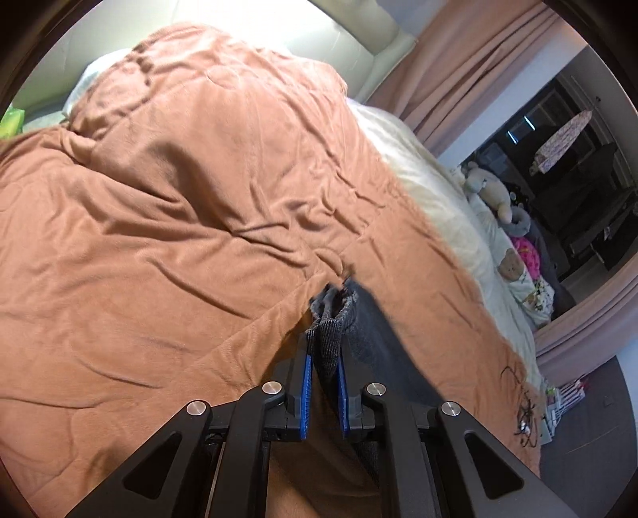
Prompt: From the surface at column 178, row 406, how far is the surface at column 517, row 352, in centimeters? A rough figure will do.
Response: About 108 cm apart.

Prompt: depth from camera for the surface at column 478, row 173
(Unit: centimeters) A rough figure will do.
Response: Looks like 108 cm.

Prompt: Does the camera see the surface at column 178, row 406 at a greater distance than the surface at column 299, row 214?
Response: No.

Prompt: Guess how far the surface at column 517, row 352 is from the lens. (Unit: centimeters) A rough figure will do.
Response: Depth: 70 cm.

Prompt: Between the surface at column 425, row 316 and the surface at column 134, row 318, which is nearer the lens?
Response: The surface at column 134, row 318, I think.

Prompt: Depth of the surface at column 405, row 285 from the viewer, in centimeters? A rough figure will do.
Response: About 42 cm from the camera.

